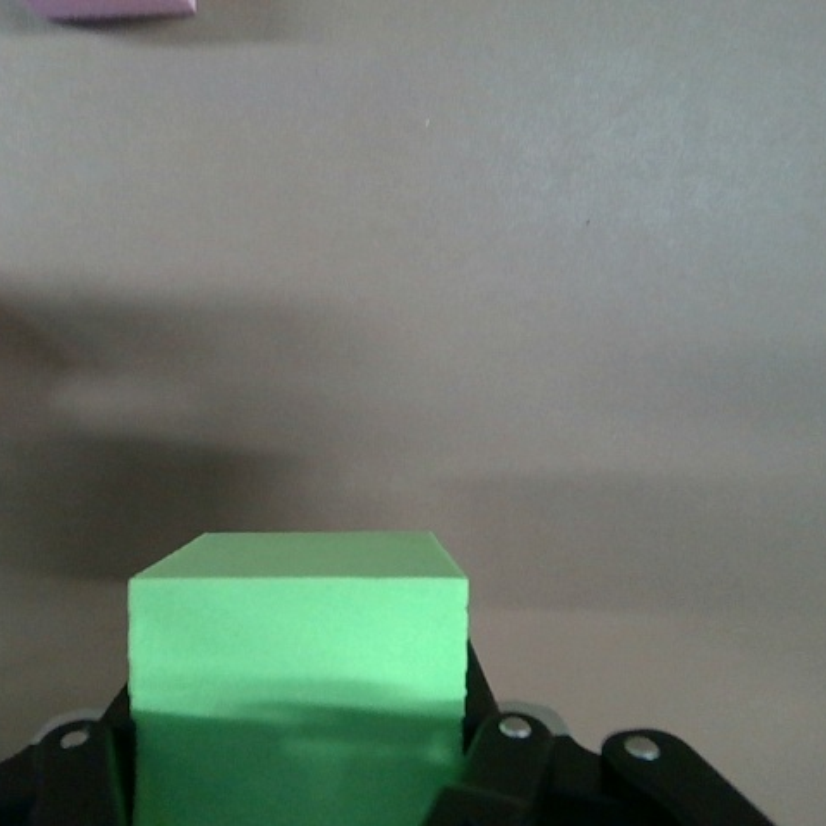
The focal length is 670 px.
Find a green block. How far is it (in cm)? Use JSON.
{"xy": [297, 659], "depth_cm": 11.1}
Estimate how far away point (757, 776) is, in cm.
33.4
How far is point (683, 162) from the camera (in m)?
0.259
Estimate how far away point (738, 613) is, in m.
0.310
